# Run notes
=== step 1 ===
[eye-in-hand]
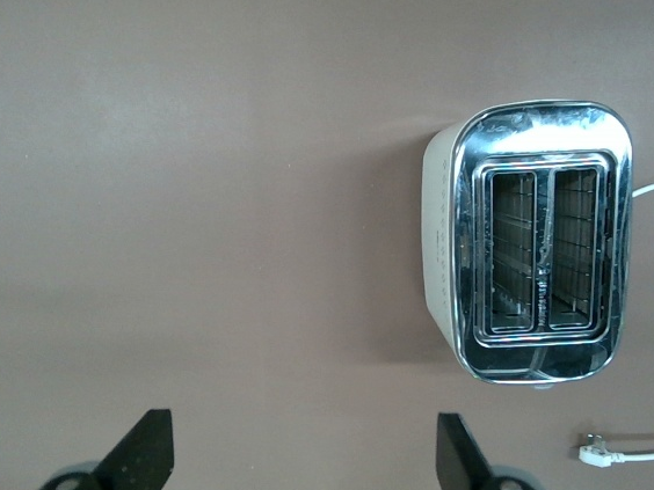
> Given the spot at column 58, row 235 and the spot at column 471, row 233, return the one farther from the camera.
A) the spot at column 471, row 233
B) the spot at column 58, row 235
B
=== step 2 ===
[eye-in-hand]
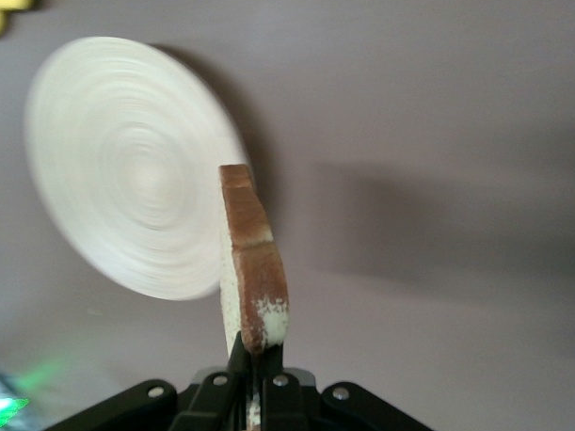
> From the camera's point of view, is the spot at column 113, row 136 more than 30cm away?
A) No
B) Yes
B
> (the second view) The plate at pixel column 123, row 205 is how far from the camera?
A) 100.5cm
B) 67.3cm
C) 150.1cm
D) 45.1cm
D
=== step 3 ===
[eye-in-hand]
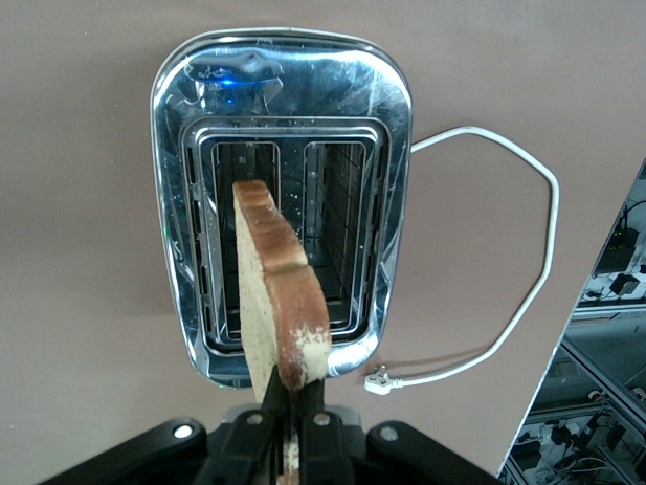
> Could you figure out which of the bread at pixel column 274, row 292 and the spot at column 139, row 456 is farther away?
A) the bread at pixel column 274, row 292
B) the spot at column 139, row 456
A
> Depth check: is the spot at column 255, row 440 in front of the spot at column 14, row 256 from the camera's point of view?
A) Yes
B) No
A
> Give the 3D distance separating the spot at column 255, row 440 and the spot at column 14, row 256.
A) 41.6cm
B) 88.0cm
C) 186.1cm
A
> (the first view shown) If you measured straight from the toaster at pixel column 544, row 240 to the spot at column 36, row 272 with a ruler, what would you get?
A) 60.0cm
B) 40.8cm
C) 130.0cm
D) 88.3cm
A
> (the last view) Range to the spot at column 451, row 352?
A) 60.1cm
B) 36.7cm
A
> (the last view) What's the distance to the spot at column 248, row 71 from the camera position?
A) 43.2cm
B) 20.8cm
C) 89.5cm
B
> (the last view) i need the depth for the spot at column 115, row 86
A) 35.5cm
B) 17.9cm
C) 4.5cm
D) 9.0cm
A
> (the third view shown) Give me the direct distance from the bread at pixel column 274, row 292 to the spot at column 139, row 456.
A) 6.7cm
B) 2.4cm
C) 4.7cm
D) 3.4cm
A
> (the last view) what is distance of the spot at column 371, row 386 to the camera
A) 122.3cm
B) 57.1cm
B
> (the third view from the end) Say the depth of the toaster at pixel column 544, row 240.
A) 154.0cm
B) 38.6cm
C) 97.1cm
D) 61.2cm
B
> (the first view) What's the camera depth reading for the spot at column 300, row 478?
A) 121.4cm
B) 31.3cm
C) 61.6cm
C
